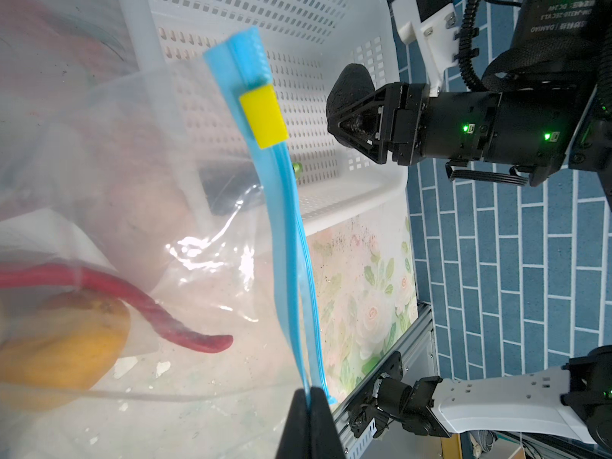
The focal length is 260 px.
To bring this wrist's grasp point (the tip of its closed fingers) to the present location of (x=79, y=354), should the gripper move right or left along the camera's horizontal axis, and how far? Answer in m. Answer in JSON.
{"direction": "left", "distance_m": 0.191}

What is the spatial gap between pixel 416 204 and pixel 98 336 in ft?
2.328

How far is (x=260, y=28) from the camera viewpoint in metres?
0.350

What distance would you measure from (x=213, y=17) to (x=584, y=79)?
0.342 m

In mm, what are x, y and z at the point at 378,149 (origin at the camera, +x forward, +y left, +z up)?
(260, -71, 72)

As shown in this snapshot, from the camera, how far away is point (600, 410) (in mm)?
249

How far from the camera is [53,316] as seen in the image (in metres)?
0.202

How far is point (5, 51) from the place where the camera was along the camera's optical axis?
20.5cm

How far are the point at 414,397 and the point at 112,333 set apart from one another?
476mm

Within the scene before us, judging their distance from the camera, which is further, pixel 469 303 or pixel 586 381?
pixel 469 303

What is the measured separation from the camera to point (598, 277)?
490 mm

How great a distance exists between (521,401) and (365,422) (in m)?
0.288

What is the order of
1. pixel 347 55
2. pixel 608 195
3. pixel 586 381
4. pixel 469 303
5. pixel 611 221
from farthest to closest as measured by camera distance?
1. pixel 469 303
2. pixel 611 221
3. pixel 347 55
4. pixel 586 381
5. pixel 608 195

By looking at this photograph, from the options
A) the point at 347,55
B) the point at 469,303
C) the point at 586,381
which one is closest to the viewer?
the point at 586,381

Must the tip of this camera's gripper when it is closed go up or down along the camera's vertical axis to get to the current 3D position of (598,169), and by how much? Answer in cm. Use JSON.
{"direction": "up", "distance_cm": 9.6}

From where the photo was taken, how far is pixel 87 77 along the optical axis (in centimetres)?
23.6

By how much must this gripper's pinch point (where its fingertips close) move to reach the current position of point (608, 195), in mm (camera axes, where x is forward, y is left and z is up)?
(83, -202, 79)

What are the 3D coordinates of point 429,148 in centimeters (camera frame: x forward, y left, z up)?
(24.3, -11.5, 6.8)

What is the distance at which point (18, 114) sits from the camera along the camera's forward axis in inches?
8.11

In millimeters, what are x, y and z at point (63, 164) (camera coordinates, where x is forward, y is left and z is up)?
(218, 200, 50)

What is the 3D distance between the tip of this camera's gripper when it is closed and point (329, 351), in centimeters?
37.8

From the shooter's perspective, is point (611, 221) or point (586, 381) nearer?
point (586, 381)

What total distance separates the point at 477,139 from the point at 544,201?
0.460 meters

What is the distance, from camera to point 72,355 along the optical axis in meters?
0.207

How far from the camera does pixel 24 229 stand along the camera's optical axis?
0.199 meters

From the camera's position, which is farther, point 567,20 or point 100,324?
point 100,324

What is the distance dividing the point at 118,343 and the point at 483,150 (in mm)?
361
